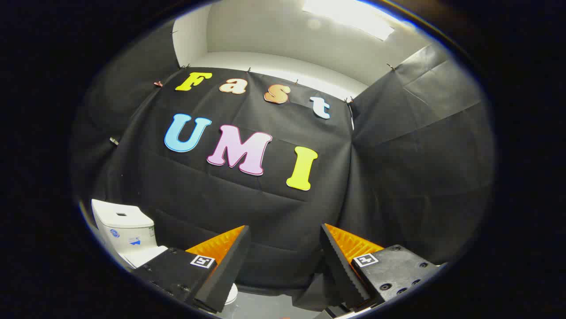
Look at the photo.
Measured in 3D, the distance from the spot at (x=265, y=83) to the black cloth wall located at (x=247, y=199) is 116.9 cm.
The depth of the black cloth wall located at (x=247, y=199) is 78.4 cm.
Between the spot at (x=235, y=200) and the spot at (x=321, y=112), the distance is 101.2 cm.
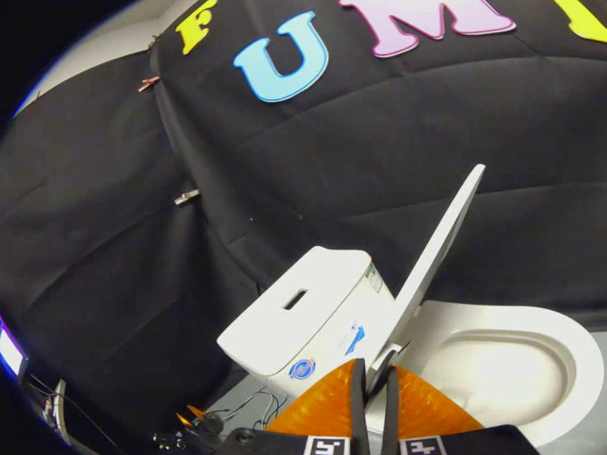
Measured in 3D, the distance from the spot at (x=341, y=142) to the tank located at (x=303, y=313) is 53.8 cm.
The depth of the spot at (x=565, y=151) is 36.3 cm.
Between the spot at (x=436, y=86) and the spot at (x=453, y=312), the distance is 59.4 cm.
